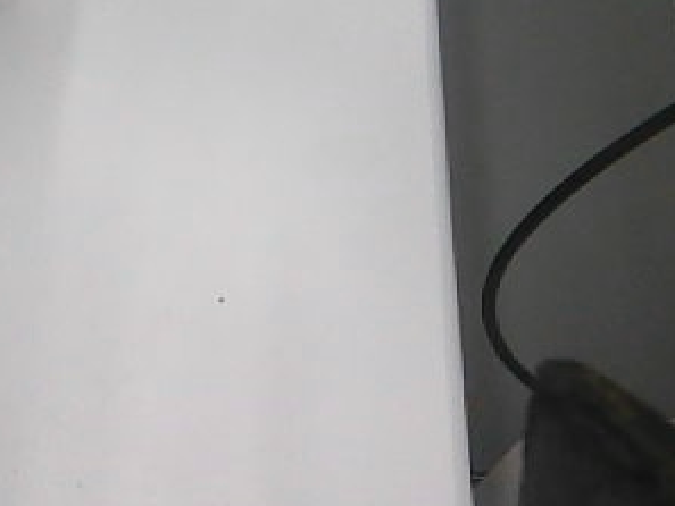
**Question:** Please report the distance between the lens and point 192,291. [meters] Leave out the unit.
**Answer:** 0.366

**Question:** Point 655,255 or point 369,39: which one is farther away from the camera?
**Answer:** point 655,255

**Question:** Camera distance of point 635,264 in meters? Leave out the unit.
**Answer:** 1.128

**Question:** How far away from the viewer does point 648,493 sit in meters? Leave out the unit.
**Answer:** 0.096

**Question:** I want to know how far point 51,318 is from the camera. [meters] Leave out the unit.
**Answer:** 0.349

